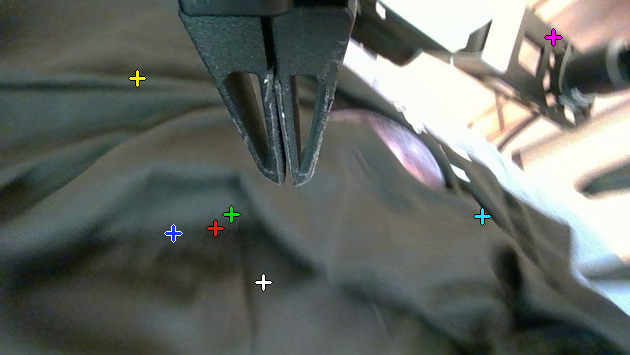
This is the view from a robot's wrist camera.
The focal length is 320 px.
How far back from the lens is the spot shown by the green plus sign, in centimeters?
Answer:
It's about 15 cm away.
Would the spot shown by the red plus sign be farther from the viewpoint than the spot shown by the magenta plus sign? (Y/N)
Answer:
N
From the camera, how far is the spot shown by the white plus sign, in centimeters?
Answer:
The depth is 16 cm.
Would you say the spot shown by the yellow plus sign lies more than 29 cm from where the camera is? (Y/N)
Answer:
N
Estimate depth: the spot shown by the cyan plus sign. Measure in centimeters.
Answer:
21 cm or so.
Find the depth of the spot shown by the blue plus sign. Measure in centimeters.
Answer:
The depth is 14 cm.
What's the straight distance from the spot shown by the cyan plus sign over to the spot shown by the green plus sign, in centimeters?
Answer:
Looks like 17 cm.
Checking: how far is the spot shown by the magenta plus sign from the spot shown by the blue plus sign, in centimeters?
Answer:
I'd say 67 cm.
